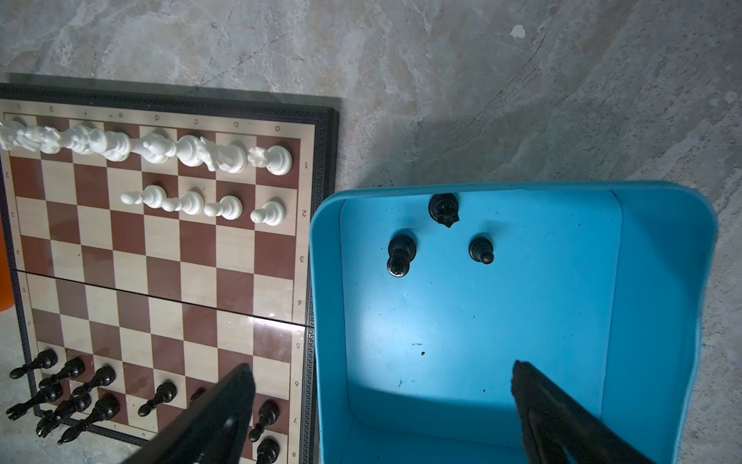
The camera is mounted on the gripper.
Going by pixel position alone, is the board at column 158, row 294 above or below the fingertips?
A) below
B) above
B) above
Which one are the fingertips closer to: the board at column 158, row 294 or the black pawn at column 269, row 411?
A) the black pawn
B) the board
A) the black pawn
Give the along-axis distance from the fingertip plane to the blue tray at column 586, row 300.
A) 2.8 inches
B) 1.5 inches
A) 2.8 inches
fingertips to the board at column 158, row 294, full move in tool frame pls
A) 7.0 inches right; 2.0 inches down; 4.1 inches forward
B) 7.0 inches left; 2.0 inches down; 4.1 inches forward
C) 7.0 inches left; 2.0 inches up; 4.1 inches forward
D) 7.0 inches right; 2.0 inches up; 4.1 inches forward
B) 7.0 inches left; 2.0 inches down; 4.1 inches forward
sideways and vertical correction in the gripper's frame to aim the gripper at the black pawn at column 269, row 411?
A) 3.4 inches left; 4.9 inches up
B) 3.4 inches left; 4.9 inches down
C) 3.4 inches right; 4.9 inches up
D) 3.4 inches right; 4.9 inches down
B) 3.4 inches left; 4.9 inches down
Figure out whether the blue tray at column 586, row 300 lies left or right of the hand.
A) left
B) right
B) right
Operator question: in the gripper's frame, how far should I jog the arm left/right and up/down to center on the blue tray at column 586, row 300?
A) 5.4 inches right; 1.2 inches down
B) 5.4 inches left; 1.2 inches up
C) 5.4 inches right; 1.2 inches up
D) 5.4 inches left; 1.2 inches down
A) 5.4 inches right; 1.2 inches down
